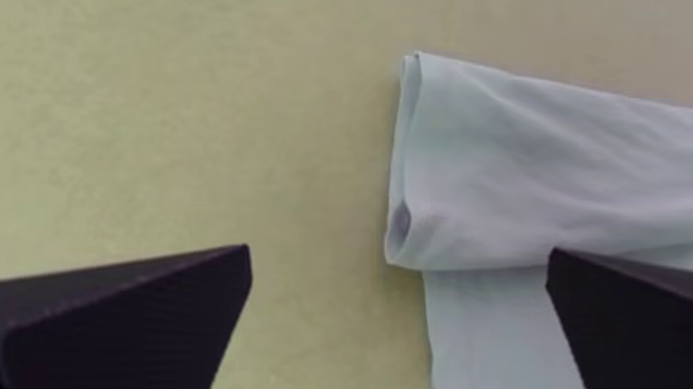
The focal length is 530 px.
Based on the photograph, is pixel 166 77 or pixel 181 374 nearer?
pixel 181 374

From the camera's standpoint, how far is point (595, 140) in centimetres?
30.5

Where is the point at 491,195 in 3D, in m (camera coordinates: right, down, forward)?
(0.078, 0.001, 0.276)

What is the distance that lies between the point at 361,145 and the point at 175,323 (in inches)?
8.09

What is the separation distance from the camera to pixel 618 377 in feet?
0.25

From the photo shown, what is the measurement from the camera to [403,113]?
28.8 cm

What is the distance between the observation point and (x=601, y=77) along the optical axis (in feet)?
1.09

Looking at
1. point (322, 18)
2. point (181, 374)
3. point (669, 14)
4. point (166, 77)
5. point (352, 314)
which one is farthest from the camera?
point (669, 14)

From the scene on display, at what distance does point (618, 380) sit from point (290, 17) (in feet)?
0.93

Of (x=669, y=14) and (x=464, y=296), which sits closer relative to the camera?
(x=464, y=296)

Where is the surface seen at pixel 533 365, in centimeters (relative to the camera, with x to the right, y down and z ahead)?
(8.9, 8.7, 23.6)

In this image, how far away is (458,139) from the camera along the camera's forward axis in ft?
0.94

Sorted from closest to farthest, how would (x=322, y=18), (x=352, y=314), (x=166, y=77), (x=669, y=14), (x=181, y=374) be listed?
(x=181, y=374) < (x=352, y=314) < (x=166, y=77) < (x=322, y=18) < (x=669, y=14)

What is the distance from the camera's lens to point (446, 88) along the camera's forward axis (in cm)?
29.9

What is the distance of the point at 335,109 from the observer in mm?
283

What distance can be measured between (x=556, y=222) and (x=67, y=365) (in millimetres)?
267

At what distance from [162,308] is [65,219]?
19.0cm

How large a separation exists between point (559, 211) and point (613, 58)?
0.15 meters

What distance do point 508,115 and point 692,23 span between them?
0.27 m

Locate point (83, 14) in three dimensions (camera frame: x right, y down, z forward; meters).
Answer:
(-0.166, -0.105, 0.281)

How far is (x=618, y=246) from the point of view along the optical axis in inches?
10.86

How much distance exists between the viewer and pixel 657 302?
0.215ft

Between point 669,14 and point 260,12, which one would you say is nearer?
point 260,12
